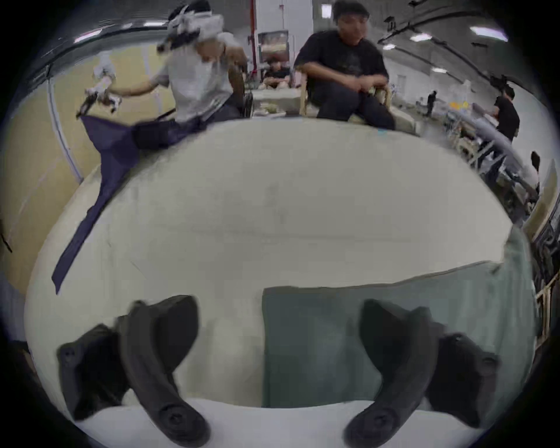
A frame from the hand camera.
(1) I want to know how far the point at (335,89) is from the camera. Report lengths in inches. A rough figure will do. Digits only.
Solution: 25
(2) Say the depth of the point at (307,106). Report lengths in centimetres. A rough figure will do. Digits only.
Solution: 83
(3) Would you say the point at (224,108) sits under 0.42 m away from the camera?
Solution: no
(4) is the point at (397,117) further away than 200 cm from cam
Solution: no
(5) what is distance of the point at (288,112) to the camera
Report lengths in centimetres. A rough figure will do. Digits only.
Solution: 114
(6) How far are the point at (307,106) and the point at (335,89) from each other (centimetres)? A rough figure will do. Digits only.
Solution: 24
